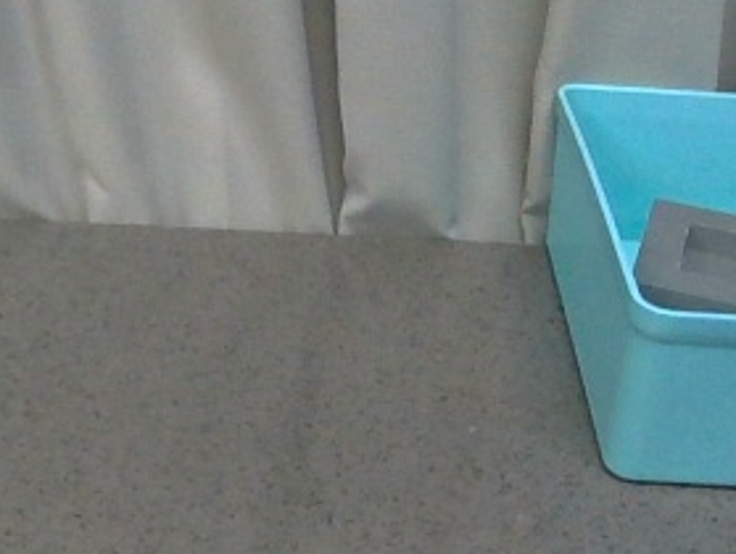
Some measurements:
(1) i need the depth for the spot at pixel (11, 528)
A: 23 centimeters B: 45 centimeters C: 32 centimeters
Solution: B
(2) How far from the camera would you say the spot at pixel (521, 159) is?
A: 67 centimeters B: 122 centimeters
Solution: A
(3) Quick one: the spot at pixel (98, 207) or the spot at pixel (494, 518), which is farther out from the camera?
A: the spot at pixel (98, 207) B: the spot at pixel (494, 518)
Solution: A
(4) From where this photo was taken, how far away is the spot at pixel (365, 19)?
A: 58 centimeters B: 12 centimeters C: 27 centimeters
Solution: A
(5) What's the range from the camera to the spot at pixel (560, 178)?
A: 32 centimeters B: 125 centimeters C: 63 centimeters
Solution: C
(6) Estimate the distance between the camera and the spot at pixel (69, 104).
A: 63 centimeters B: 20 centimeters C: 12 centimeters D: 36 centimeters
Solution: A
